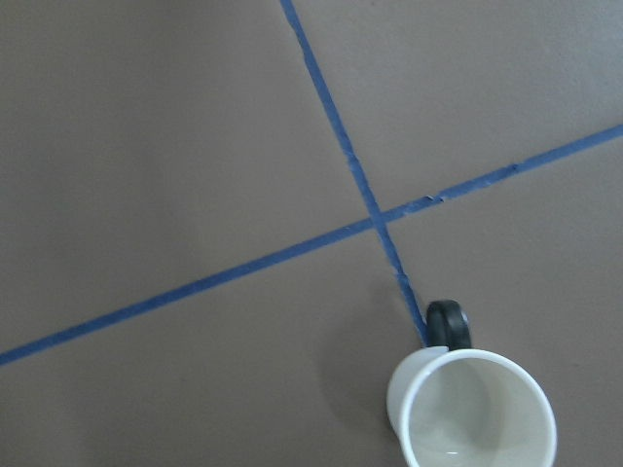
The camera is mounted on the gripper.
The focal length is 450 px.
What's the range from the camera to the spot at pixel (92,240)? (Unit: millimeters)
Roughly 384 mm.
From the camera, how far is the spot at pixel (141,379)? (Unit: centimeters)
Roughly 36.7 cm.
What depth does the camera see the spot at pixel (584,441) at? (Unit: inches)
Roughly 13.8 in.
